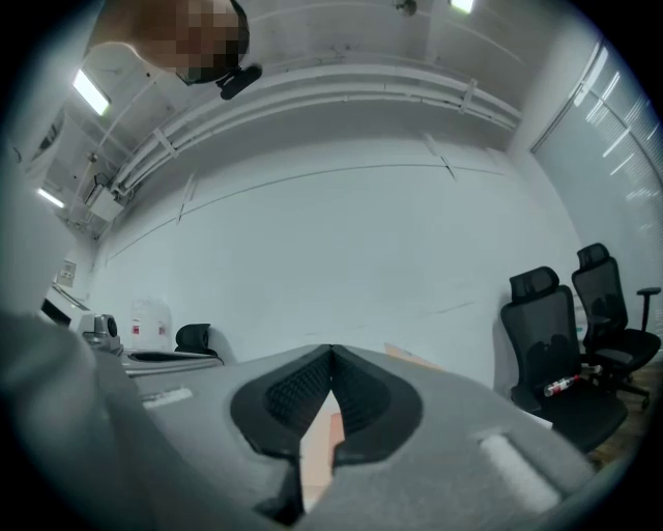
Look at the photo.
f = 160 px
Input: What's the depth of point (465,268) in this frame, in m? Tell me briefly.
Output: Seen from the camera, point (465,268) lies at a depth of 0.793 metres.
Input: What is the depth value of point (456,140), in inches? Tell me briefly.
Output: Measured from the camera, point (456,140) is 46.4 inches away.
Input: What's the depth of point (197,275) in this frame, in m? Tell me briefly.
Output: Relative to the camera, point (197,275) sits at a depth of 0.915 metres.
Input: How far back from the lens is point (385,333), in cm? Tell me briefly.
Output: Point (385,333) is at a depth of 73.9 centimetres.
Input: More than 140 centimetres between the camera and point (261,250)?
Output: Nope.
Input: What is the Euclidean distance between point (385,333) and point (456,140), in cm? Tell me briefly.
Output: In the real scene, point (385,333) and point (456,140) are separated by 210.9 centimetres, point to point.
